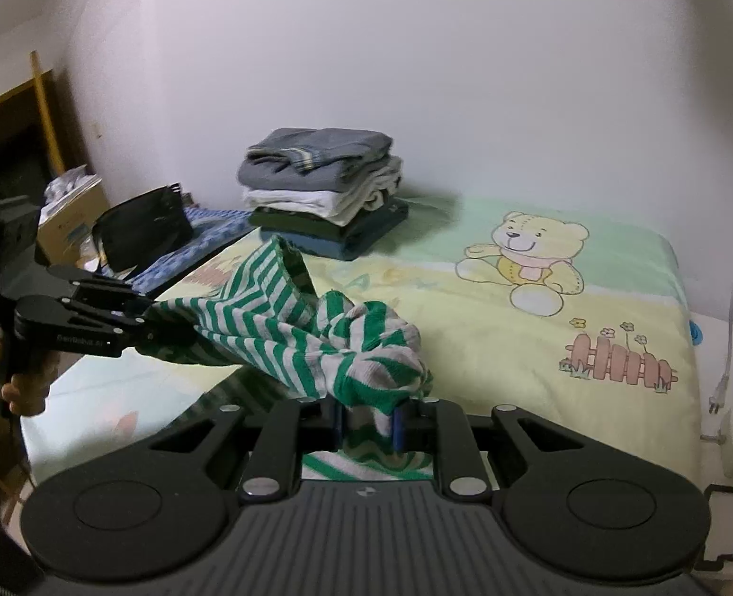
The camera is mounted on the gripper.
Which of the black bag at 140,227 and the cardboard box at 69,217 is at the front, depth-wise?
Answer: the black bag
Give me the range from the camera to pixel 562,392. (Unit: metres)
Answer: 0.268 metres
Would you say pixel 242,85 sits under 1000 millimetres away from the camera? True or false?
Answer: true
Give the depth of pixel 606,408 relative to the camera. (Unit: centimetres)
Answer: 24.0 centimetres
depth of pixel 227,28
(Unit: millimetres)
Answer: 635 millimetres
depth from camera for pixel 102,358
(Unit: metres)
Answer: 0.429 metres
